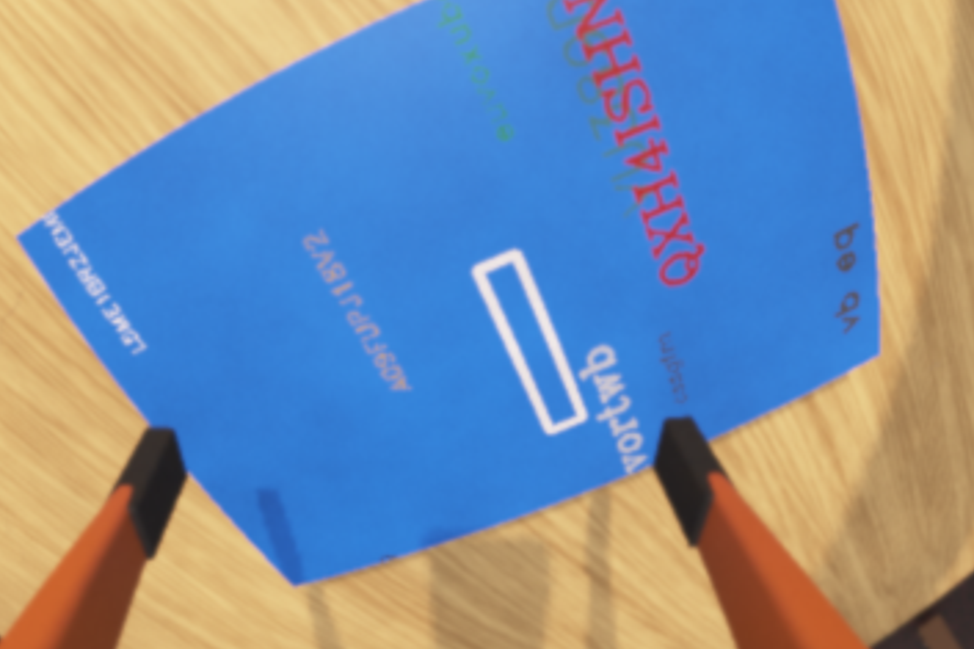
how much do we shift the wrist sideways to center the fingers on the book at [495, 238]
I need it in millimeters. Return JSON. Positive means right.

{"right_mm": 15}

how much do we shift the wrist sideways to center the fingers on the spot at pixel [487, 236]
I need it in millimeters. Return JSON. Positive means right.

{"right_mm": 13}

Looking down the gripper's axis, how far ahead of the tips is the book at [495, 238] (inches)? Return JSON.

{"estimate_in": 1.4}

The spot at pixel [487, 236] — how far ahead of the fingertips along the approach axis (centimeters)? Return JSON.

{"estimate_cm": 3.5}

